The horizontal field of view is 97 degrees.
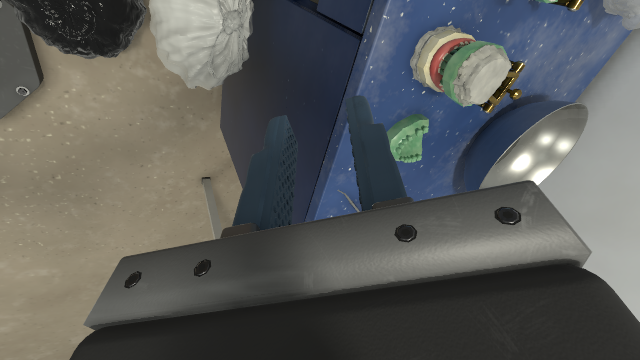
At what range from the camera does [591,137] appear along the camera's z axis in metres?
0.537

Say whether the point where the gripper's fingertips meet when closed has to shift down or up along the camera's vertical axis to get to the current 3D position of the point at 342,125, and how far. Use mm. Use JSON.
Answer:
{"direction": "up", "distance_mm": 36}

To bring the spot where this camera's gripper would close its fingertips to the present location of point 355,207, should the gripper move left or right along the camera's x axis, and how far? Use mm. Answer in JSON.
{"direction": "right", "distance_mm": 56}

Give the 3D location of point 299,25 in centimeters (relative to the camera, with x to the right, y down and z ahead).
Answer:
(-3.2, -23.9, 43.8)

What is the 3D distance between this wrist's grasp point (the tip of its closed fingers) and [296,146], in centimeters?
1.8

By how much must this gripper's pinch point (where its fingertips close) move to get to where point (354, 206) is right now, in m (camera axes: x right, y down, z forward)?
(0.054, 0.072, 0.294)

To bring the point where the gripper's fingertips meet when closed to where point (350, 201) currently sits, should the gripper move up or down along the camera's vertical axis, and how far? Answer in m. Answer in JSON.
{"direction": "down", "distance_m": 0.064}

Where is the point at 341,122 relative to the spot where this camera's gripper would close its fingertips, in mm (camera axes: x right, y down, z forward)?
(26, -40, 199)

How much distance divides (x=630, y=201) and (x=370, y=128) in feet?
2.137

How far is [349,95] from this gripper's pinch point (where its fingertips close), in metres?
0.196

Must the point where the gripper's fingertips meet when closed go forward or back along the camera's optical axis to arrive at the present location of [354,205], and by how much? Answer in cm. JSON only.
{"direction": "forward", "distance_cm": 29.2}

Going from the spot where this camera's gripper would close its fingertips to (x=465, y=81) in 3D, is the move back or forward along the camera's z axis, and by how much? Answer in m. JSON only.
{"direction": "forward", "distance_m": 0.121}

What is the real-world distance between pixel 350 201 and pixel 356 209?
27 mm

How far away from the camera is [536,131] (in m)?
0.522

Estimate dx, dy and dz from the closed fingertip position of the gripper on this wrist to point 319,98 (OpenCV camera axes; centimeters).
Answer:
(-0.1, -8.4, 24.7)

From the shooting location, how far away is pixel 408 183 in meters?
0.480

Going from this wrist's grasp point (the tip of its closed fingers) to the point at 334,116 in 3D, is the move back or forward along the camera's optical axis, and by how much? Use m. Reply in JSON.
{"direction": "forward", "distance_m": 0.216}

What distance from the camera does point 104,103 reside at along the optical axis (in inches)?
36.06

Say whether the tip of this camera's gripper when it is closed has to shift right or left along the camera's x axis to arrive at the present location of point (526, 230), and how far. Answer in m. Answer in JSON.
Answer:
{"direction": "right", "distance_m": 0.040}
